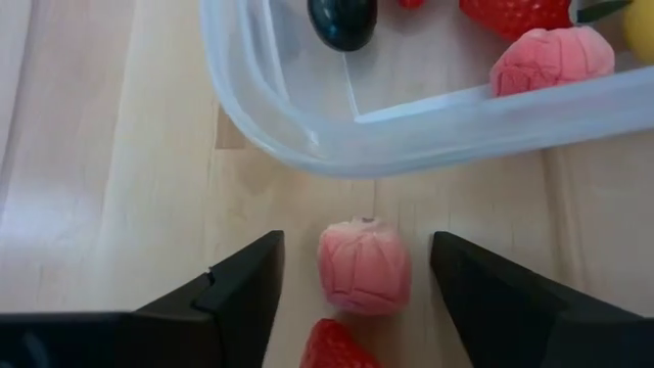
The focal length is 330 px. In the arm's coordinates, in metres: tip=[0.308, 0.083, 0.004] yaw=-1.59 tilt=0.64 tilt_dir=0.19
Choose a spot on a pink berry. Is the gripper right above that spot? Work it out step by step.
Pink berry: pixel (365, 267)
Spot straight below the gripper: (360, 244)
Offset right in the image ≈ 0.002 m
Offset up in the image ≈ -0.008 m
Image right, in the arm's axes = (cos(yaw), sin(yaw)) = (cos(-1.59), sin(-1.59)) = (-0.019, -1.000)
Image up, in the arm's axes = (-sin(yaw), cos(yaw)) = (1.000, -0.019)
Move = offset right · image right + offset up · image up = 0.002 · (-0.019, -1.000) + (-0.008) · (1.000, -0.019) = (-0.008, -0.002) m
Goal = tip + move = (0.308, 0.083) + (-0.008, -0.002) = (0.300, 0.081) m
Distance to move = √((-0.008)² + (-0.002)²) = 0.008 m
Lined up (within 0.02 m)? 0.008 < 0.02, so yes
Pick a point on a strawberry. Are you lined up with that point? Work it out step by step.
Strawberry: pixel (332, 346)
Spot straight below the gripper: (360, 244)
Offset right in the image ≈ -0.009 m
Offset up in the image ≈ -0.030 m
Image right, in the arm's axes = (cos(yaw), sin(yaw)) = (cos(-1.59), sin(-1.59)) = (-0.019, -1.000)
Image up, in the arm's axes = (-sin(yaw), cos(yaw)) = (1.000, -0.019)
Move = offset right · image right + offset up · image up = -0.009 · (-0.019, -1.000) + (-0.030) · (1.000, -0.019) = (-0.030, 0.010) m
Goal = tip + move = (0.308, 0.083) + (-0.030, 0.010) = (0.278, 0.093) m
Distance to move = √((-0.030)² + 0.010²) = 0.032 m
Lined up (within 0.02 m)? 0.032 ≥ 0.02, so no
